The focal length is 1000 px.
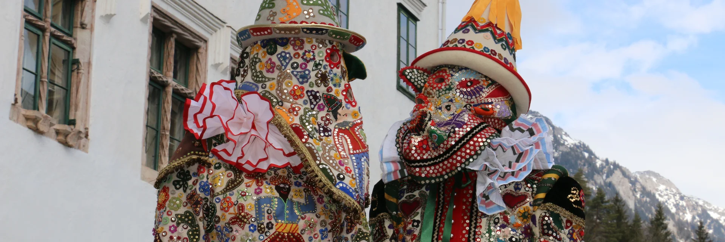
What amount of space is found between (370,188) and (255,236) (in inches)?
297

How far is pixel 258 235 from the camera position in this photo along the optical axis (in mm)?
4949

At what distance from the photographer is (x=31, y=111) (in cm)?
714

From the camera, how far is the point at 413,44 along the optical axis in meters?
14.1

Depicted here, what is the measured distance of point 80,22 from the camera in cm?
783

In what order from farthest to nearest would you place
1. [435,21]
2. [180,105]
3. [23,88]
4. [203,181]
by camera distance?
[435,21], [180,105], [23,88], [203,181]

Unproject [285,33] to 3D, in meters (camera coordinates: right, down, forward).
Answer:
(-0.41, -0.46, 5.26)

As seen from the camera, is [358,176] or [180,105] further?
[180,105]

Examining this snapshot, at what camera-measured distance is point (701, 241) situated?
119ft

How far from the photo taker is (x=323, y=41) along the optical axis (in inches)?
212

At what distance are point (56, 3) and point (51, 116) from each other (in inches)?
35.5

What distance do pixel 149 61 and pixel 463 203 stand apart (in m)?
4.03

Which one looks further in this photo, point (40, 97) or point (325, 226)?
point (40, 97)

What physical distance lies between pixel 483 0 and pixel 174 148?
13.1ft

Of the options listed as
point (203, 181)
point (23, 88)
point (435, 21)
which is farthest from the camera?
point (435, 21)

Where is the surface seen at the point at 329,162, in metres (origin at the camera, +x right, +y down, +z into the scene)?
(-0.17, 0.21, 5.11)

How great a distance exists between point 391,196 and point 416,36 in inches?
337

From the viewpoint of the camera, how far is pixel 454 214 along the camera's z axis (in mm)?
5645

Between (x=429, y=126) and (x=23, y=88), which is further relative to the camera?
(x=23, y=88)

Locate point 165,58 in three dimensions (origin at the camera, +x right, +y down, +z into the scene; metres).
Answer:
(-1.81, -0.57, 9.12)

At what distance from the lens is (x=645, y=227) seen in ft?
171

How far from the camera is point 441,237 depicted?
5.59 m

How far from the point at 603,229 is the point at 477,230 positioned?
32.5 meters
